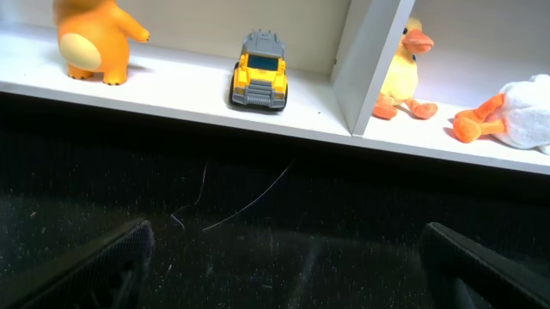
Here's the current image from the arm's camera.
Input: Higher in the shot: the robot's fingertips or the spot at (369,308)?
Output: The robot's fingertips are higher in the shot.
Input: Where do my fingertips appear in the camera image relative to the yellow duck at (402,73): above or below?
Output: In the camera image, the fingertips are below the yellow duck at (402,73).
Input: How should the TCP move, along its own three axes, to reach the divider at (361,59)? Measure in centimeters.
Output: The hand-frame displacement from the fingertips to the divider at (361,59) is 9.7 cm right, 3.1 cm up and 26.6 cm forward.
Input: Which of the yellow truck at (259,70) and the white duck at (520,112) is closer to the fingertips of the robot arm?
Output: Of the white duck at (520,112) and the yellow truck at (259,70), the fingertips are closer to the yellow truck.
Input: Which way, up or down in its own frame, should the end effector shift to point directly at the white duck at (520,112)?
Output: For pointing at the white duck at (520,112), the required vertical shift in gripper coordinates is down.
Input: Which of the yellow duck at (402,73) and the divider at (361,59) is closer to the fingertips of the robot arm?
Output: Of the divider at (361,59) and the yellow duck at (402,73), the fingertips are closer to the divider.
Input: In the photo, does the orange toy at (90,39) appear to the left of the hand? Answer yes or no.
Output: Yes
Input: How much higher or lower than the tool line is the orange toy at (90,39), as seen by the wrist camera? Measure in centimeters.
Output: Viewed through the wrist-mounted camera, the orange toy at (90,39) is displaced vertically from the gripper's boresight by 5.6 cm up.
